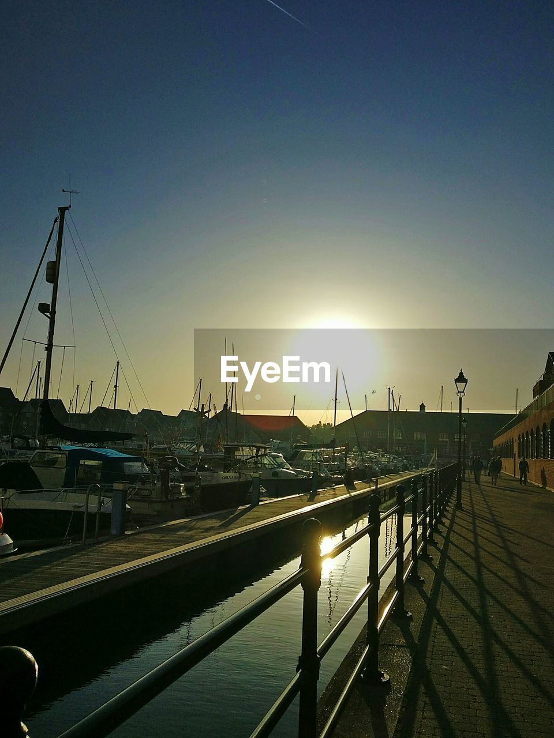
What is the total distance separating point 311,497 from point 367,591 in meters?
22.6

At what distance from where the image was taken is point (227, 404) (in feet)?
205

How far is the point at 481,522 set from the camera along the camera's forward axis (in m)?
17.2

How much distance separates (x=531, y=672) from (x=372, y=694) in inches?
58.6

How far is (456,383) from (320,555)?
22.8 m

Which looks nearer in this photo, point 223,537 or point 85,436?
point 223,537

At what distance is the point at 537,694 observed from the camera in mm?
4863

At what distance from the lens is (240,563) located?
1481 centimetres

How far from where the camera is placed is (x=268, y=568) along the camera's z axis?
52.7ft

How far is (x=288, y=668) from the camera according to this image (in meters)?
8.15

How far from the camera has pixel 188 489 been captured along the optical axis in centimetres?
2470

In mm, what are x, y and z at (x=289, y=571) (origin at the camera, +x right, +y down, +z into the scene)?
(298, 4657, 15477)

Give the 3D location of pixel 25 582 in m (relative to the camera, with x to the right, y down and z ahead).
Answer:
(-3.48, 2.95, 9.32)

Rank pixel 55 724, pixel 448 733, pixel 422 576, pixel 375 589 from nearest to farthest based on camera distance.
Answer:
pixel 448 733 → pixel 375 589 → pixel 55 724 → pixel 422 576

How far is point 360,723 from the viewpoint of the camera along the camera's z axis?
4203 mm

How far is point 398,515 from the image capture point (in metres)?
6.61

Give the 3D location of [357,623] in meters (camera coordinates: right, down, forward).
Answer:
(1.24, 3.94, 10.41)

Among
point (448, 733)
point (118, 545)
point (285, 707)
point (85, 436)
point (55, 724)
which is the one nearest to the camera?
point (285, 707)

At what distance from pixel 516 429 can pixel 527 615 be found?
5169 cm

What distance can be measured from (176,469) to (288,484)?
37.4ft

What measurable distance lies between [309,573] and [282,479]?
33.9 meters

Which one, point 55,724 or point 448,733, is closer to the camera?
point 448,733

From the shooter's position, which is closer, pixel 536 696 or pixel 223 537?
pixel 536 696
